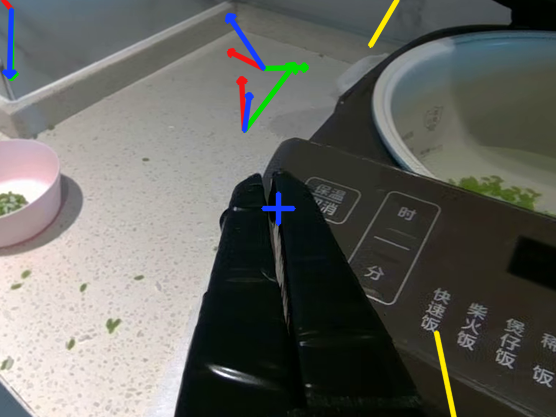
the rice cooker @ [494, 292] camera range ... 15 centimeters
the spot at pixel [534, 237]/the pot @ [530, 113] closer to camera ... the spot at pixel [534, 237]
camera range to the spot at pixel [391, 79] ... 30 centimeters
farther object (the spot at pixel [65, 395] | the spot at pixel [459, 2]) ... the spot at pixel [459, 2]
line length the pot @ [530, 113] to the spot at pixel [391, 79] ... 14 centimeters
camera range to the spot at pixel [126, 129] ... 54 centimeters
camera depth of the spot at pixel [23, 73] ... 50 centimeters
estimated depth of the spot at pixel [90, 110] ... 57 centimeters
